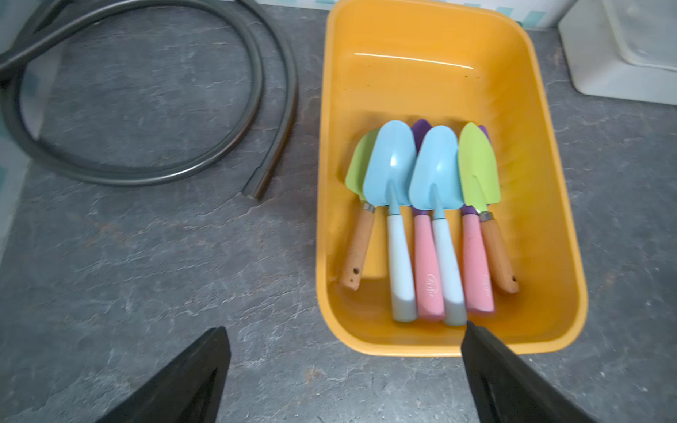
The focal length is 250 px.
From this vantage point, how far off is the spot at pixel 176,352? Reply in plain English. The range from the camera to the spot at pixel 176,352 is 241 mm.
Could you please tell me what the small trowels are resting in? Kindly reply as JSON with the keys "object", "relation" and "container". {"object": "small trowels", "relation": "in", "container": "yellow bin"}
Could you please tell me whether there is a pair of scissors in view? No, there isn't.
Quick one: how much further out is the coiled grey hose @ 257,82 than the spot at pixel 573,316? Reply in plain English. Subtracting the depth of the spot at pixel 573,316 from that of the coiled grey hose @ 257,82 gives 83 mm.
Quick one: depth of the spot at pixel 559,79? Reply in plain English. The camera depth at the spot at pixel 559,79 is 374 mm.
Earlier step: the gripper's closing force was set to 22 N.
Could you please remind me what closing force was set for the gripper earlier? The gripper's closing force was set to 22 N.
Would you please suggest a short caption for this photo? Colourful hand trowels and a hose
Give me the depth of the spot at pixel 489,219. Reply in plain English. Along the camera's viewing axis, the spot at pixel 489,219 is 286 mm out.
